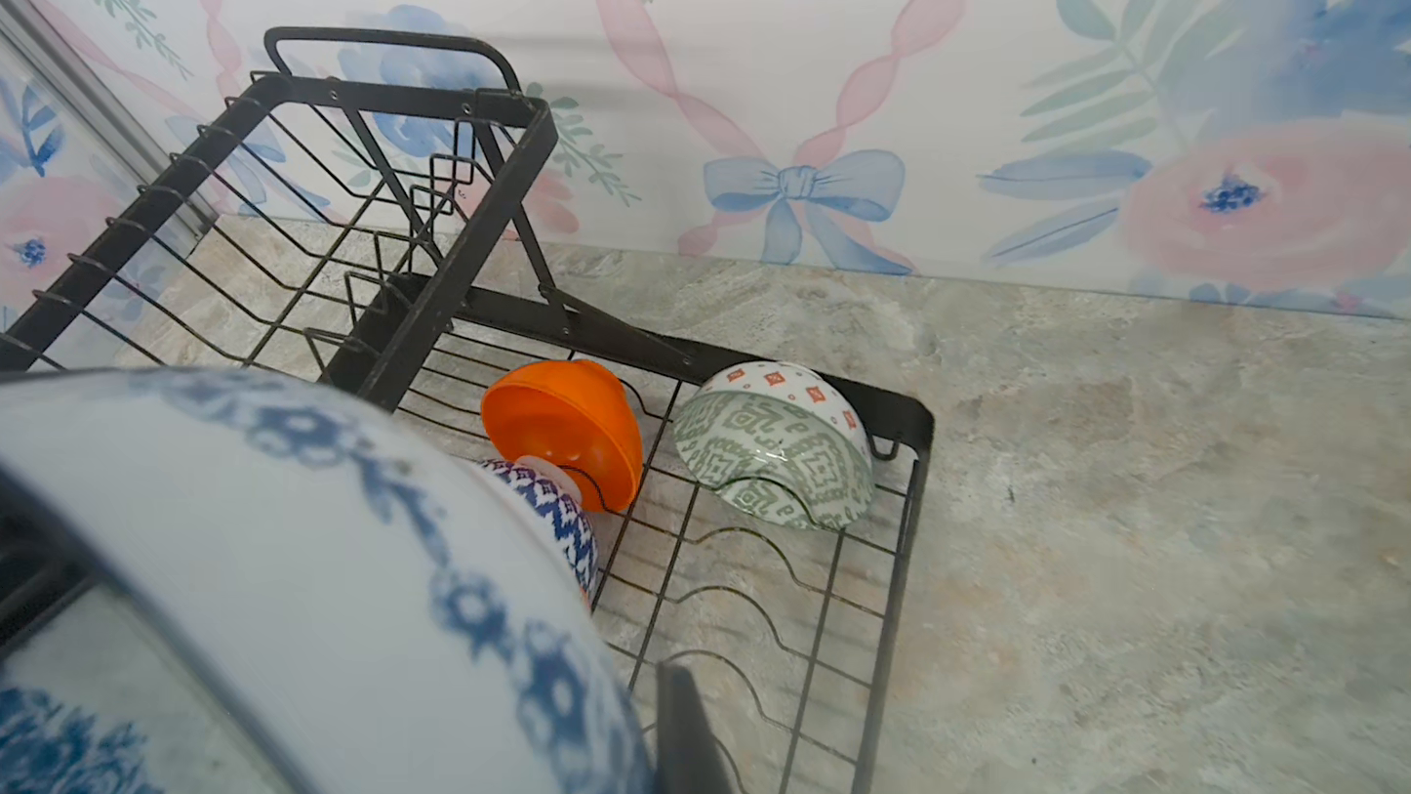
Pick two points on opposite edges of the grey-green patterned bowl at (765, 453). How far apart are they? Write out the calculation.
Actual size: about 11.9 cm
Edge pixels: (678, 416), (870, 503)
Size in the image = sqrt((870 - 678)^2 + (503 - 416)^2) = 211 px
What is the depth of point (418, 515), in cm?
6.5
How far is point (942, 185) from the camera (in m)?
0.45
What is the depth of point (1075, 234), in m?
0.44
